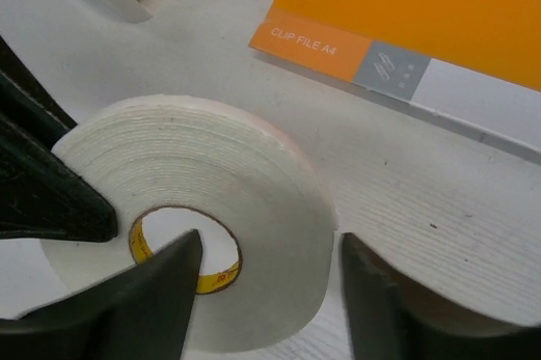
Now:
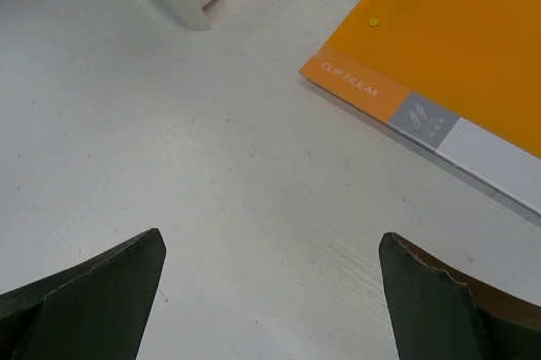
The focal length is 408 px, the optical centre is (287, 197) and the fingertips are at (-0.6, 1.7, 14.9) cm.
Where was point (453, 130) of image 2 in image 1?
[425, 75]
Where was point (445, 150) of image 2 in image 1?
[421, 100]
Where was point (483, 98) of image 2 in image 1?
[455, 30]
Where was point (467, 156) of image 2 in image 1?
[446, 101]
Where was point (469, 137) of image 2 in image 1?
[445, 79]
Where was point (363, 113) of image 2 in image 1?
[325, 77]
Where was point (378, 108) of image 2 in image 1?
[339, 67]
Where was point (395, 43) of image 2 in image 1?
out of view
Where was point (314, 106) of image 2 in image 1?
[272, 79]
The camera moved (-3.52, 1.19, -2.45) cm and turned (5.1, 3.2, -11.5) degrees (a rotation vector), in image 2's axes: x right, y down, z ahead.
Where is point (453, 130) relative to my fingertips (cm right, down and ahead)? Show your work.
In image 1: (425, 75)
Lens distortion: small
Corrected for the turn = (425, 75) rotated by (-5.1, -3.2, 11.5) degrees = (415, 142)
Shift in x = 415 - 453 = -38 px
Pixels from centre = 415 - 287 = 128 px
Depth = (focal length * move right - pixels from centre * move ahead) / shift = (408 * (-3.52) - 128 * (-2.45)) / (-38) = (-1436.16 - (-313.6)) / (-38) = -1122.56 / (-38) = 29.5 cm
Right of the camera = (x - centre x) * depth / focal length = (453 - 287) * 29.5 / 408 = 12.0 cm
Down from the camera = (y - centre y) * depth / focal length = (130 - 197) * 29.5 / 408 = -4.8 cm
From the fingertips = (right, down, depth) - fingertips = (12.0, -4.8, 29.5) - (-0.6, 1.7, 14.9) = (12.6, -6.5, 14.6) cm
Is that point where the fingertips would close? no
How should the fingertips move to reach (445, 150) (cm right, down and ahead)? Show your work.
In image 1: (421, 100)
Lens distortion: small
Corrected for the turn = (421, 100) rotated by (-5.1, -3.2, 11.5) degrees = (407, 164)
Shift in x = 407 - 445 = -38 px
Pixels from centre = 407 - 287 = 120 px
Depth = (focal length * move right - pixels from centre * move ahead) / shift = (408 * (-3.52) - 120 * (-2.45)) / (-38) = (-1436.16 - (-294)) / (-38) = -1142.16 / (-38) = 30.1 cm
Right of the camera = (x - centre x) * depth / focal length = (445 - 287) * 30.1 / 408 = 11.7 cm
Down from the camera = (y - centre y) * depth / focal length = (150 - 197) * 30.1 / 408 = -3.5 cm
From the fingertips = (right, down, depth) - fingertips = (11.7, -3.5, 30.1) - (-0.6, 1.7, 14.9) = (12.3, -5.2, 15.2) cm
Is that point where the fingertips would close? no
